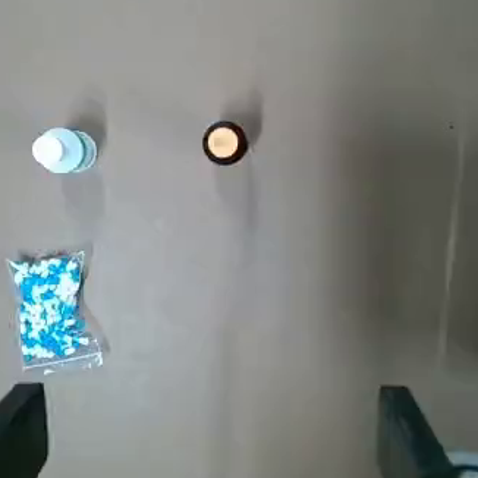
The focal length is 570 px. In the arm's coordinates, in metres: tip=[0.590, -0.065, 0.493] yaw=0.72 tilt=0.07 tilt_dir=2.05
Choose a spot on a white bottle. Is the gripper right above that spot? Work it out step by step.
White bottle: at (62, 150)
Spot straight below the gripper: (239, 228)
Offset right in the picture ≈ -0.171 m
Offset up in the picture ≈ 0.086 m
Picture right, in the arm's axes = (cos(yaw), sin(yaw)) = (cos(0.72), sin(0.72)) = (0.752, 0.659)
Picture up, in the arm's axes = (-sin(yaw), cos(yaw)) = (-0.659, 0.752)
Move = offset right × picture right + offset up × picture up = -0.171 × (0.752, 0.659) + 0.086 × (-0.659, 0.752) = (-0.185, -0.048) m
Goal = tip + move = (0.590, -0.065) + (-0.185, -0.048) = (0.405, -0.113) m
Length of the move = √((-0.185)² + (-0.048)²) = 0.191 m
Lined up (within 0.02 m)? 0.191 ≥ 0.02, so no
